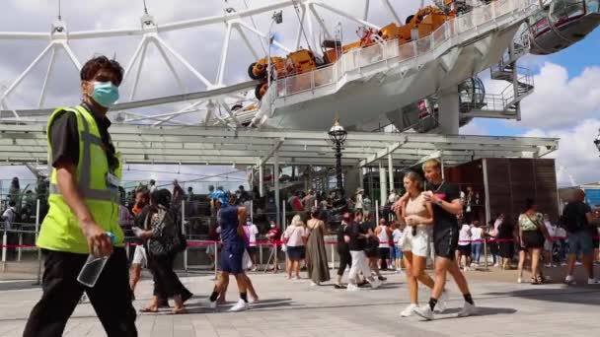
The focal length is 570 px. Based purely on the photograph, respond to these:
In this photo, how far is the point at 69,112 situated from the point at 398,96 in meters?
27.6

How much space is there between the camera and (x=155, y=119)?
3634 centimetres

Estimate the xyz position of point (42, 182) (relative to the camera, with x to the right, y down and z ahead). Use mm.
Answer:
(-8807, 490, 19391)

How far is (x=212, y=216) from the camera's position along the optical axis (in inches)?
714

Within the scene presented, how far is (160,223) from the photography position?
26.1 feet

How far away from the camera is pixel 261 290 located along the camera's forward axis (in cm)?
1123

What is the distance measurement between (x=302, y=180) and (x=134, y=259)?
72.2 ft

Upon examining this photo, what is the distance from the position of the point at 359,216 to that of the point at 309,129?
62.9ft

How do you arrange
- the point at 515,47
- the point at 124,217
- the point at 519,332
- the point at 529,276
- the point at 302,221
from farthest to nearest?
the point at 515,47 → the point at 302,221 → the point at 529,276 → the point at 124,217 → the point at 519,332

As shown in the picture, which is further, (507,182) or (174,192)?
(507,182)

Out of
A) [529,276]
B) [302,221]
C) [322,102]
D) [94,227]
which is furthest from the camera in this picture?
[322,102]

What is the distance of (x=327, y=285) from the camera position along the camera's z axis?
1214cm

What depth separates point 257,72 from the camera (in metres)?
32.4

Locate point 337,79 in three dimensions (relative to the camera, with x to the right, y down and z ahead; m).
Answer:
(1.85, -4.35, 27.56)

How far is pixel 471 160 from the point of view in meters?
27.7

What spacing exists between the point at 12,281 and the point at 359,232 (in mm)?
8539

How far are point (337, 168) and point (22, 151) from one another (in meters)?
14.4

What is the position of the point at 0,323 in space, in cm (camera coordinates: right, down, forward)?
(-372, 193, 704)

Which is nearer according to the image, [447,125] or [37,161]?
[37,161]

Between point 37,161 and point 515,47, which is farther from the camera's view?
point 515,47

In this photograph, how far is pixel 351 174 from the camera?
29766mm

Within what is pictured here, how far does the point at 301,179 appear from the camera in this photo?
31125mm

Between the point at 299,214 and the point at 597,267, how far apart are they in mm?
8024
